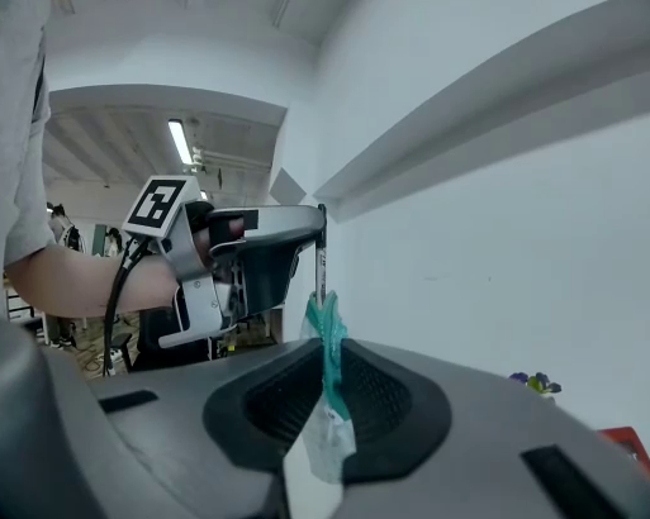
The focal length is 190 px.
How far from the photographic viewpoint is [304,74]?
3.735ft

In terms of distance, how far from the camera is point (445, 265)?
0.493m

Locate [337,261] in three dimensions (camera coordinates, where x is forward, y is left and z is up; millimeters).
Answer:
(1053, -70, -11)

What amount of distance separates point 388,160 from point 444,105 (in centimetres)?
30.1

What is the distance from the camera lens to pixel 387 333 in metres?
0.693

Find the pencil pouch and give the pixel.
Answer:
(332, 357)

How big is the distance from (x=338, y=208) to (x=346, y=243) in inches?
9.01

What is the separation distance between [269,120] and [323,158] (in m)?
0.724

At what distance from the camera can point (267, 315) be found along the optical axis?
3233 millimetres

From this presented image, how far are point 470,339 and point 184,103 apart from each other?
1946mm

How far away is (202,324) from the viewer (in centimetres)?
13.9

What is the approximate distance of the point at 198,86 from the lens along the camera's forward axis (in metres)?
0.825

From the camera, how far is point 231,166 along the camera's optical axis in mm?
3027

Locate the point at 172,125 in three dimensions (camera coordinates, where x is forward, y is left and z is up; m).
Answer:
(1.912, 2.143, 1.810)

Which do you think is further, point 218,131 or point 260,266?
point 218,131

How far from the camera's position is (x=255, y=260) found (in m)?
0.184

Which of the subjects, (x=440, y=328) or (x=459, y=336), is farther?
(x=440, y=328)

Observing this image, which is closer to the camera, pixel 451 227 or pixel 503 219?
pixel 503 219
